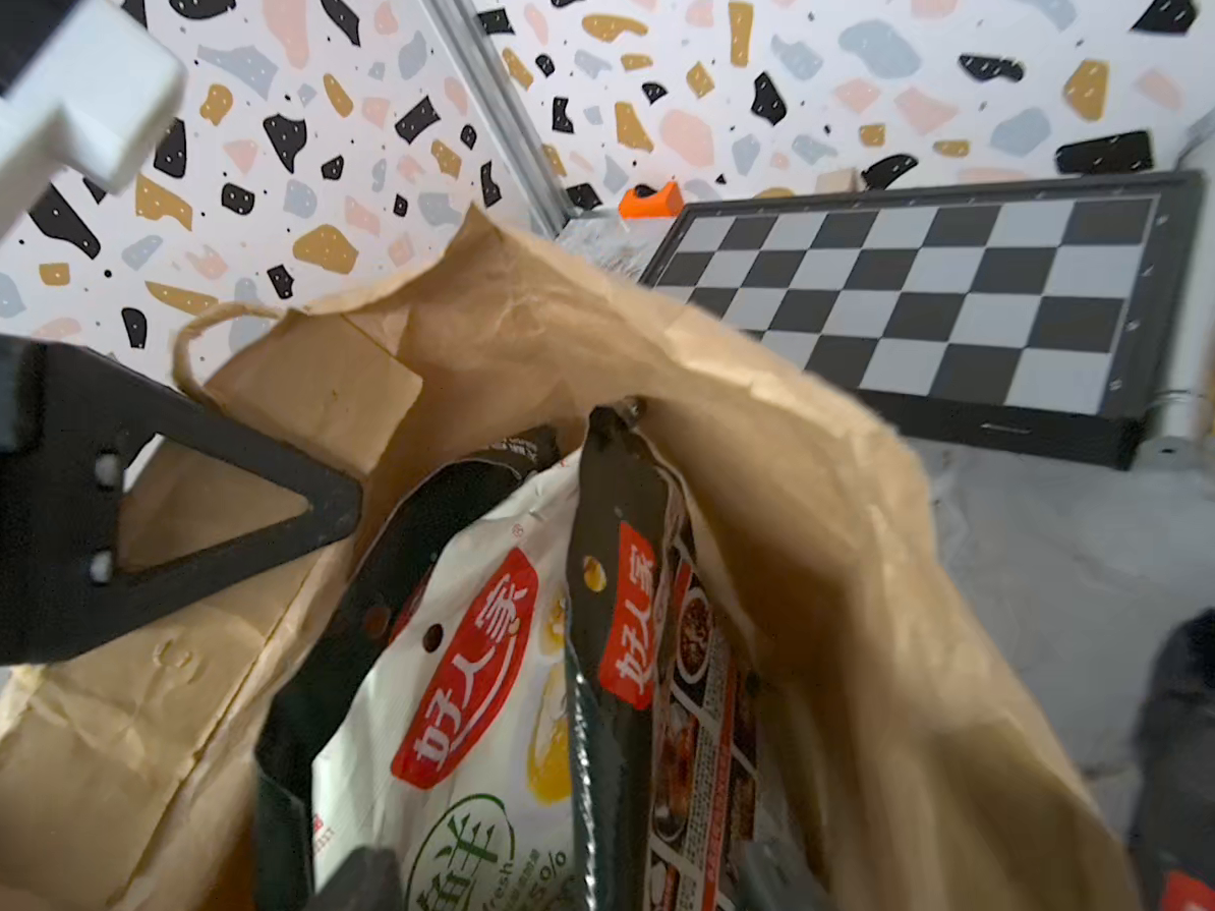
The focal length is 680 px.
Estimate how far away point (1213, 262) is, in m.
0.37
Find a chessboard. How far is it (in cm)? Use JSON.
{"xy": [981, 306], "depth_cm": 41.7}
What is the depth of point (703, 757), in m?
0.18
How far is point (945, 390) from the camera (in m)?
0.40
